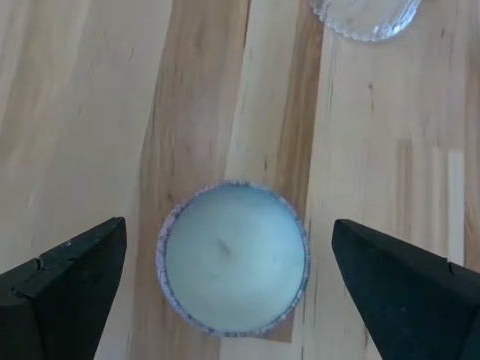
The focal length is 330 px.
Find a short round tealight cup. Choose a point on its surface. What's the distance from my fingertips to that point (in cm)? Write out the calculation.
Where the fingertips would meet: pixel (231, 239), depth ≈ 11.0 cm
Short round tealight cup: pixel (231, 256), depth ≈ 13.3 cm
Forward = object depth − fingertip depth = 13.3 − 11.0 = 2.3 cm
Right of the fingertips ≈ 0.2 cm
Down from the fingertips ≈ 1.1 cm
Total distance = √(forward² + right² + down²) = √(2.3² + 0.2² + 1.1²) = 2.6 cm
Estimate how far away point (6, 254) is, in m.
0.149
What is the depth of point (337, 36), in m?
0.186
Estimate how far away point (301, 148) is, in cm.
17.2
